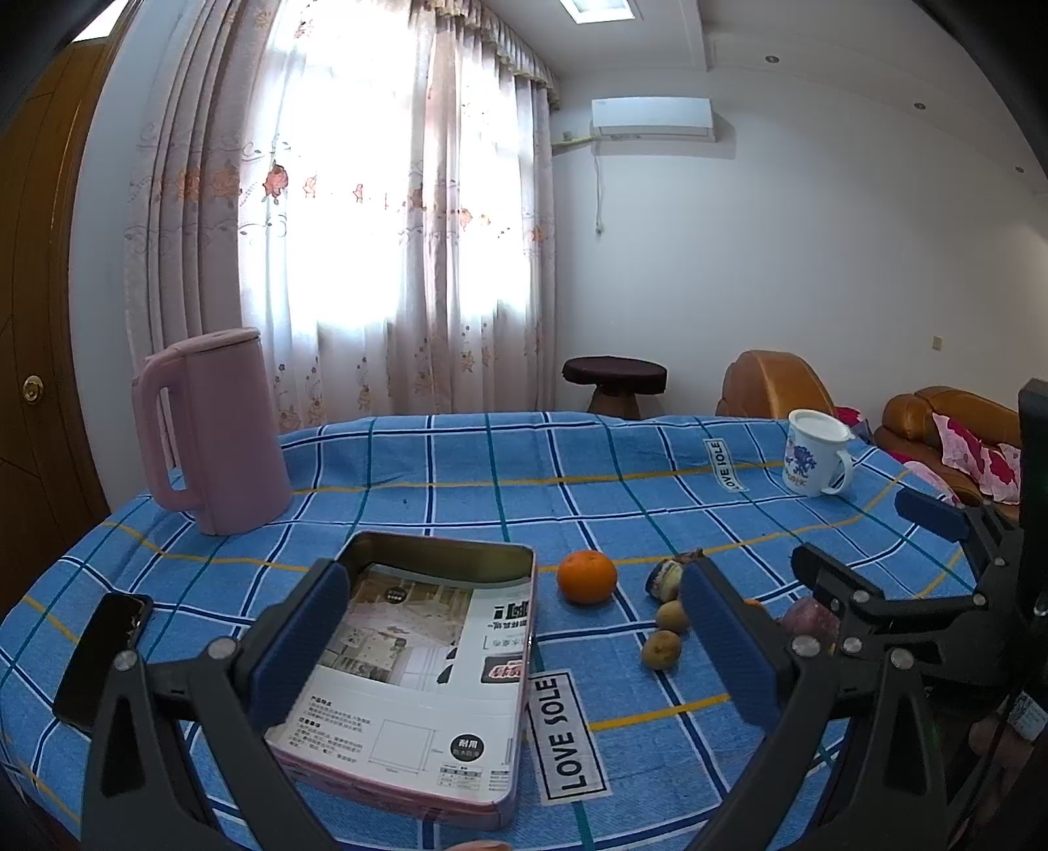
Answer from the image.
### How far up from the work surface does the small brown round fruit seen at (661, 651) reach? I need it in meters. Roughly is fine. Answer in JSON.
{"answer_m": 0.02}

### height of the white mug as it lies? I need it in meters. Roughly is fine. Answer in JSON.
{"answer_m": 0.10}

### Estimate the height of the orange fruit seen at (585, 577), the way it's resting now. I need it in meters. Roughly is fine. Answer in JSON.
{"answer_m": 0.03}

